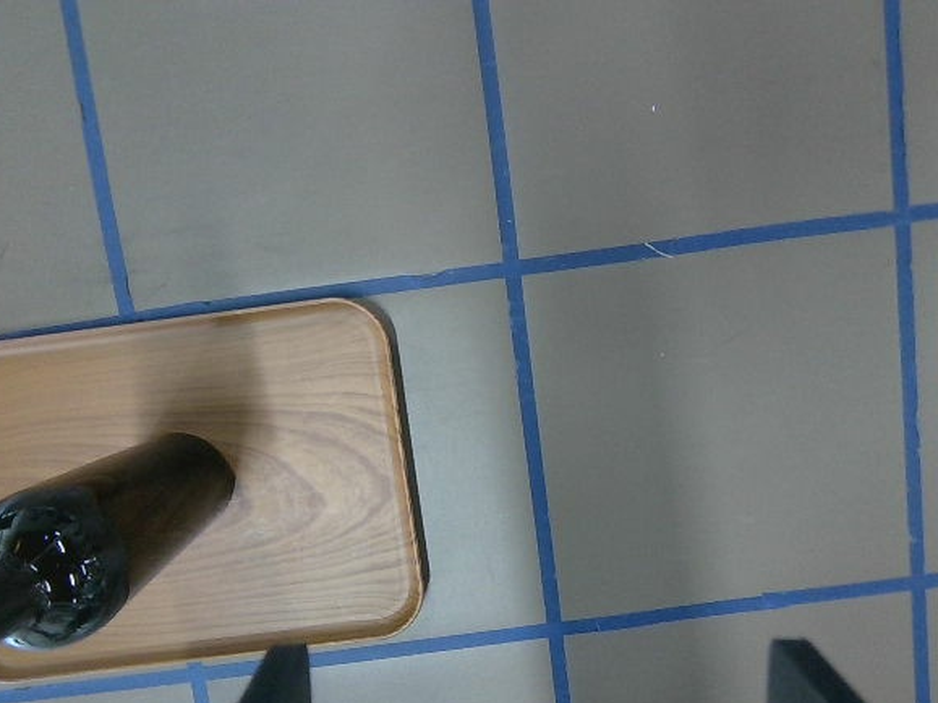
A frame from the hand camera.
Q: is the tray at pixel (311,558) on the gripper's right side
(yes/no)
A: no
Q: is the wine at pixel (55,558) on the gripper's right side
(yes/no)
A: no
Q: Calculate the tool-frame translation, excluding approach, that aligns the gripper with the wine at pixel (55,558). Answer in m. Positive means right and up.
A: -0.183, -0.026
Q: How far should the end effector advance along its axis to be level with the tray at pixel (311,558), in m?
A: 0.327
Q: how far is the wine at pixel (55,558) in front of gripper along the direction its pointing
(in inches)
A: 5.5
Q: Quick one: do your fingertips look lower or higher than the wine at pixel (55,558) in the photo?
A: lower
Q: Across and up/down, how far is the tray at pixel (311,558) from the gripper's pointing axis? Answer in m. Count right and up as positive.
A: -0.123, -0.090
